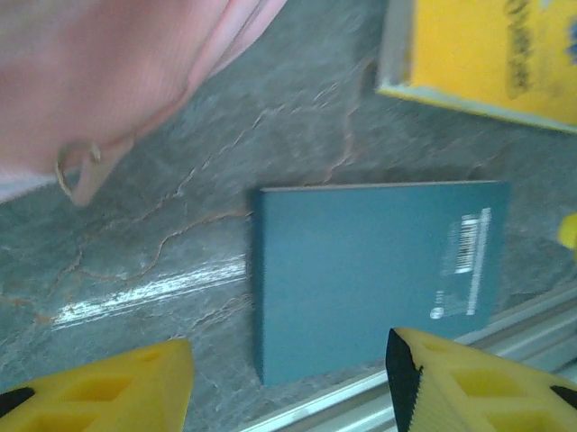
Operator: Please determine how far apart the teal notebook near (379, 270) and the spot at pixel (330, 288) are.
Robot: My estimate is 0.027 metres.
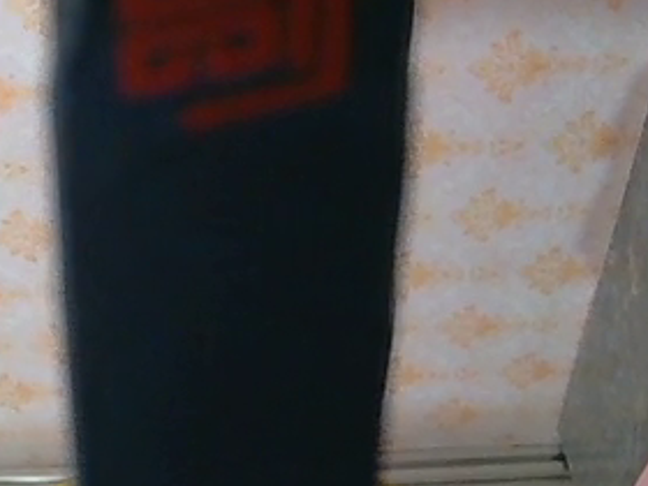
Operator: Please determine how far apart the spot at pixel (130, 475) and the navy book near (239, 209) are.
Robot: My estimate is 0.015 metres.
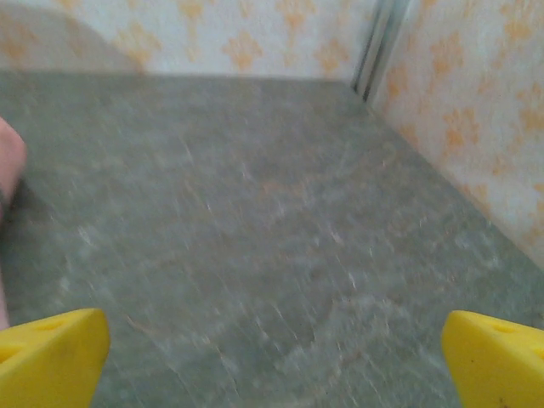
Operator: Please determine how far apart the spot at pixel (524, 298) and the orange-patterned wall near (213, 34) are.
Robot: My estimate is 0.458 metres.
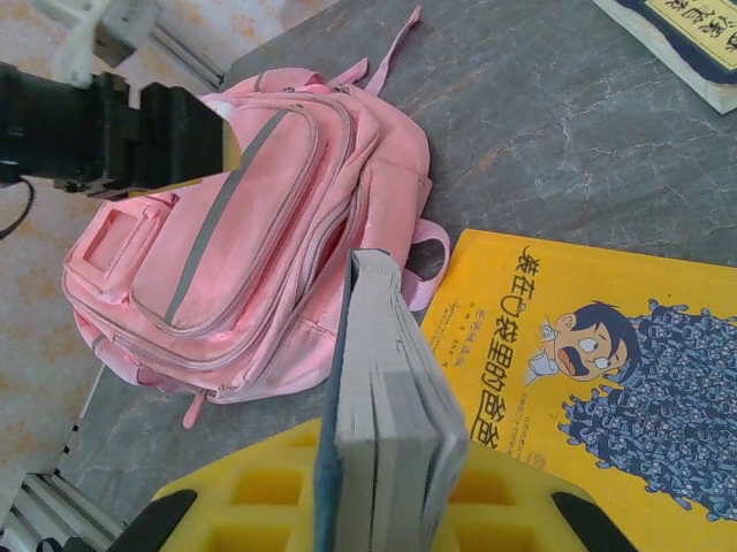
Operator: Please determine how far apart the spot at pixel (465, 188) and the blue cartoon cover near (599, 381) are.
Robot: My estimate is 0.183 metres.
